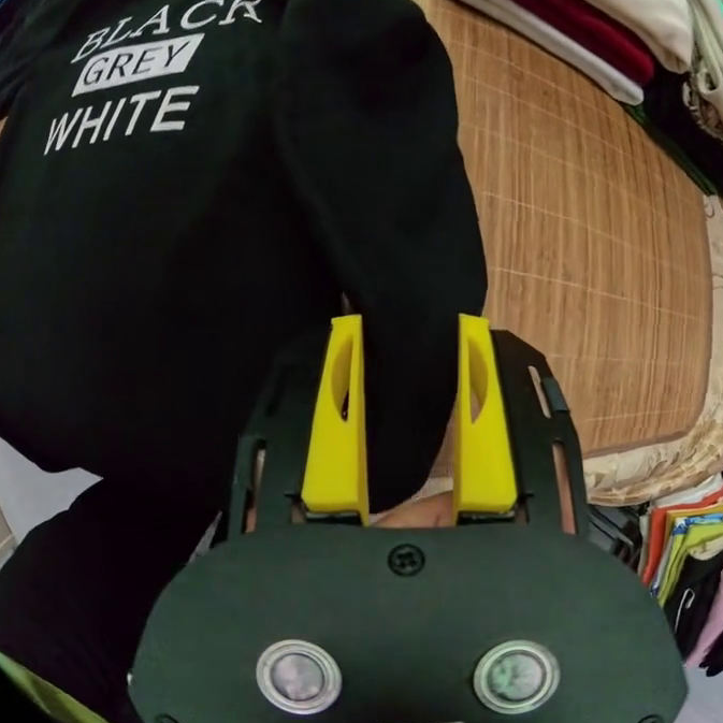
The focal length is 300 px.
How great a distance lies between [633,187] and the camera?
0.251 m

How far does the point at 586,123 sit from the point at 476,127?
0.621 feet

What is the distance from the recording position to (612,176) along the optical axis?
9.73 inches

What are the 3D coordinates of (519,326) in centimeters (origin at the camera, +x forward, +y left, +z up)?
(26.3, -15.4, 3.3)

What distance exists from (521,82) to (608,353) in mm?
358

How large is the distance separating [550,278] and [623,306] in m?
0.132

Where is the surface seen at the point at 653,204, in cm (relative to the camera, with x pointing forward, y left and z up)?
(25.7, -42.5, 22.6)

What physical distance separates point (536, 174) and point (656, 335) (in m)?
0.292

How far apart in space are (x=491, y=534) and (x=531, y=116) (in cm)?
39.8

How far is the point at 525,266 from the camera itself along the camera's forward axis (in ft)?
0.836

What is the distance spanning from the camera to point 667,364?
11.57 inches

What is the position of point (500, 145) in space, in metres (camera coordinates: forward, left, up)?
(0.234, -0.138, 0.224)

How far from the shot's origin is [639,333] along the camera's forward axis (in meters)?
0.280

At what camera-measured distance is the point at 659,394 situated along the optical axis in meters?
0.299

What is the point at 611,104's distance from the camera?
0.755 ft

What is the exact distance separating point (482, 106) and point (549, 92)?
0.124m

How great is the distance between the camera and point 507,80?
22.1 cm

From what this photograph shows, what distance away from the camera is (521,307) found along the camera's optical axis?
0.854 ft
